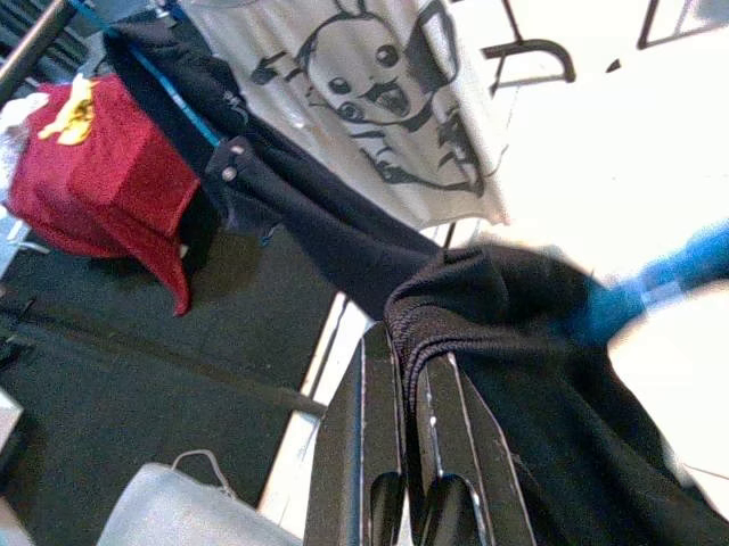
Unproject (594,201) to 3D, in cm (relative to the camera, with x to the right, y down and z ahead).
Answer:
(49.4, -14.7, 99.1)

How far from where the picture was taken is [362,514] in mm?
61

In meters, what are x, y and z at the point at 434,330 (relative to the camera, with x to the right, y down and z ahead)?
(0.014, 0.012, 0.095)

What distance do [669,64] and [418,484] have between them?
1.275m

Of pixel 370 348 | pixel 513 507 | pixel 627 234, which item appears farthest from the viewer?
pixel 627 234

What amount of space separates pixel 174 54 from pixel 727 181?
981mm

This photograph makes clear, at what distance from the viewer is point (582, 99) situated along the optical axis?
1116 mm

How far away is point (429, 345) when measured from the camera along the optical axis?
0.296 ft

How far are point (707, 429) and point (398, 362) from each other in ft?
2.927

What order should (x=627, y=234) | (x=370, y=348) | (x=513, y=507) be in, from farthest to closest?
(x=627, y=234), (x=370, y=348), (x=513, y=507)

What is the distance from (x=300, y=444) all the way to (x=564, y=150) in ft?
3.120

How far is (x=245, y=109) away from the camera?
505 mm

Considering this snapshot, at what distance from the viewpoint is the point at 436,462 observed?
67 millimetres

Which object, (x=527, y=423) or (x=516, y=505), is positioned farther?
(x=527, y=423)

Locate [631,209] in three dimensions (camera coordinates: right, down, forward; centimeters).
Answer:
(54.9, -12.3, 94.4)

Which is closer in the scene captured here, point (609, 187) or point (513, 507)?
point (513, 507)

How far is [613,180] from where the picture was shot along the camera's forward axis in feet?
3.248

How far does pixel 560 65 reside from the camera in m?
1.140

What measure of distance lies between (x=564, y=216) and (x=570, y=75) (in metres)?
0.393

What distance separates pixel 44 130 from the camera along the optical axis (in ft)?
4.633

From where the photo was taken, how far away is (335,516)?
6.2cm

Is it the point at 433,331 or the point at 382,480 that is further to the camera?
the point at 433,331

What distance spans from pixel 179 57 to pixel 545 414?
1.569 feet
